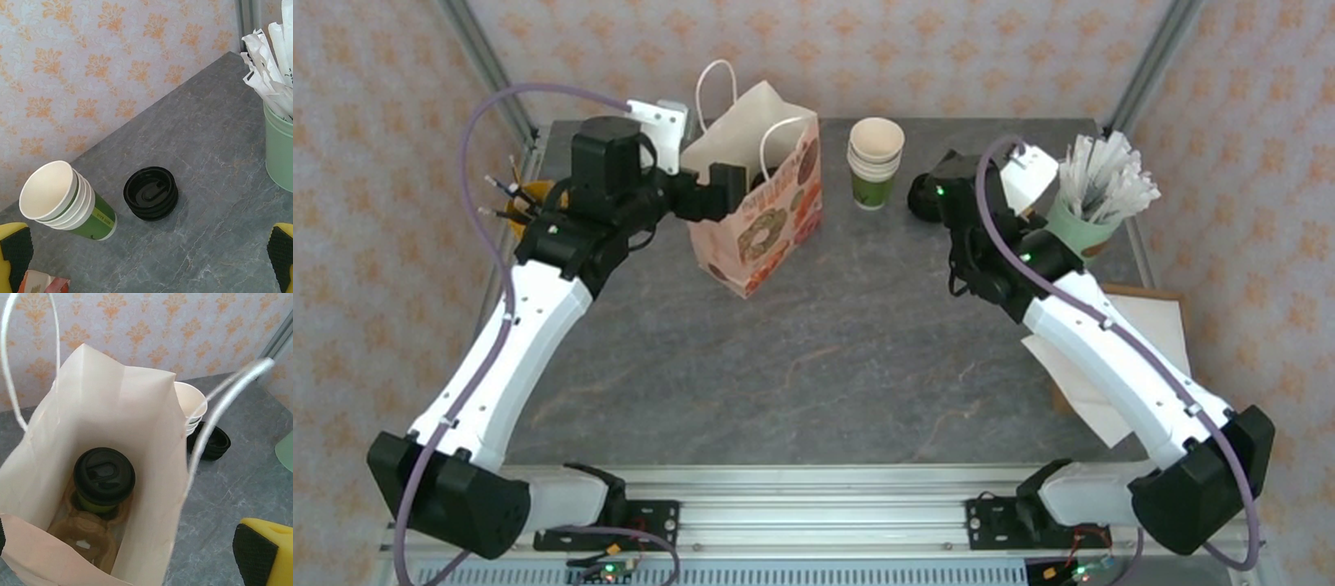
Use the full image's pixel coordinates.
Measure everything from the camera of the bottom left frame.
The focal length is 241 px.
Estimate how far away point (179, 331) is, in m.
0.563
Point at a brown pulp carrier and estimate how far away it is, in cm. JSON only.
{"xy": [83, 528], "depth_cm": 35.5}
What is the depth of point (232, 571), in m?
0.398
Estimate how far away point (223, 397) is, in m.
0.677
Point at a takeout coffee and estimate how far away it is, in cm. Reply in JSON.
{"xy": [104, 479], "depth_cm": 32.2}
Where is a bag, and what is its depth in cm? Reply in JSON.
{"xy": [124, 409], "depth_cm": 30.0}
